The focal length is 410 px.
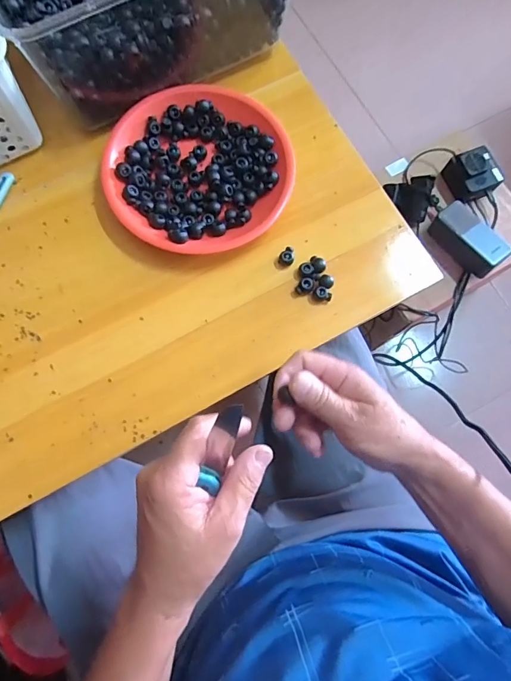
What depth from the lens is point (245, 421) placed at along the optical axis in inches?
12.57

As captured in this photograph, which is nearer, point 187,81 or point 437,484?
point 437,484

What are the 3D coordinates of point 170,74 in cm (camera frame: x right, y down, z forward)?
(-9.2, -28.8, 44.6)

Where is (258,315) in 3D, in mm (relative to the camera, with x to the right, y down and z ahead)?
(3, -25, 424)

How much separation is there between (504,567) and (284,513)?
22.2cm

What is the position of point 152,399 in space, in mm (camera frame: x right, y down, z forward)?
(-100, 58, 400)

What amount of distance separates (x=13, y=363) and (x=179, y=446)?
0.755 feet

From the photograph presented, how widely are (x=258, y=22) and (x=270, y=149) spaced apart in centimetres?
13.9

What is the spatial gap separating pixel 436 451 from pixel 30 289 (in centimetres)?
41.1

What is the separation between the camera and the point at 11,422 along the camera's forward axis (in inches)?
15.53

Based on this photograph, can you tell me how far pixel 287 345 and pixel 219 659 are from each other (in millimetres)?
267

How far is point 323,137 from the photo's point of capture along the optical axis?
0.471 m

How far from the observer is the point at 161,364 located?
40.8cm

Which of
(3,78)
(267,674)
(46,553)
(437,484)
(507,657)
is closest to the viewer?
(507,657)

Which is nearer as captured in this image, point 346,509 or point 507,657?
point 507,657

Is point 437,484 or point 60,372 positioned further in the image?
point 60,372

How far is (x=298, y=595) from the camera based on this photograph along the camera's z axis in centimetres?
32.4

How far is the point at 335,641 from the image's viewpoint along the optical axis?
27.6 centimetres

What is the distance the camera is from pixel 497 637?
25.8 cm

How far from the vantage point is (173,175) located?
446 millimetres

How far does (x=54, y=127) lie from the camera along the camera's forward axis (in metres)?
0.462

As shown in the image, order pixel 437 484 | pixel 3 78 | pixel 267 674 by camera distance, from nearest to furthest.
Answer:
pixel 267 674 → pixel 437 484 → pixel 3 78

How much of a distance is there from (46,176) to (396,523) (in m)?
0.539
